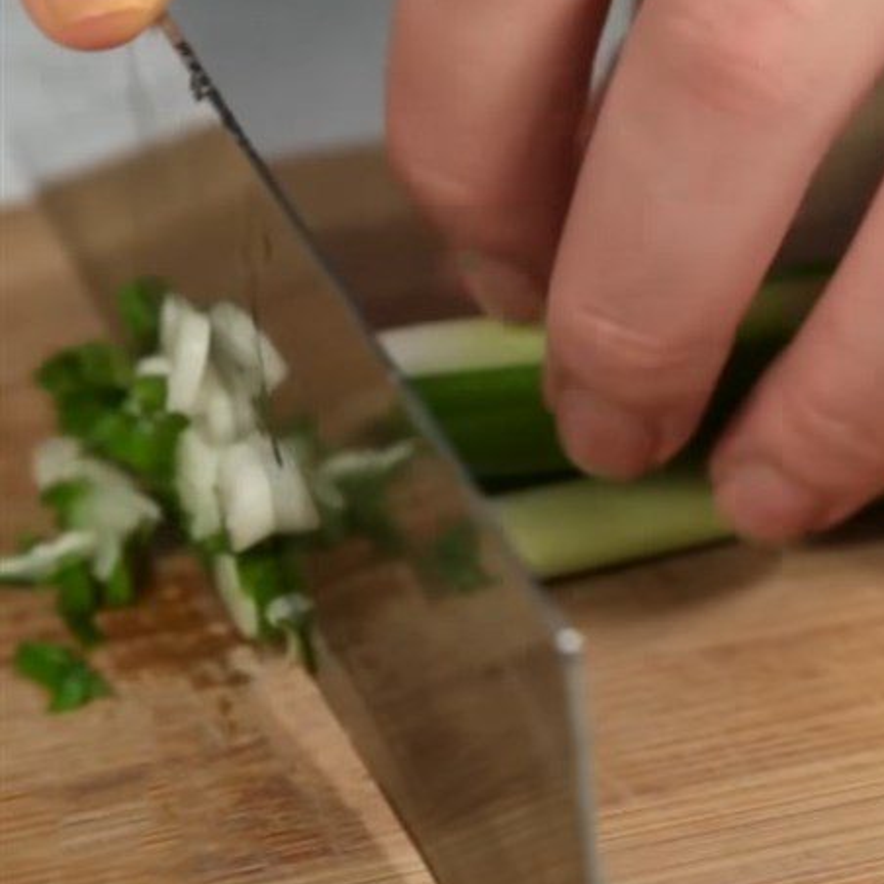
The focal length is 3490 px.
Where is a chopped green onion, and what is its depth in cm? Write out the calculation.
Pixel: (59, 675)
Endpoints: (16, 650), (110, 695)
Size in the image = √((110 - 16)² + (695 - 650)²) = 104 px
True size ≈ 1.2 cm
Depth = focal length · true size / size in the image = 3490 · 1.2 / 104 = 40.3 cm
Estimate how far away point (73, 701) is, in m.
0.400
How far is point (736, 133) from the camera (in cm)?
37.3
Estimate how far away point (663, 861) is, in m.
0.378
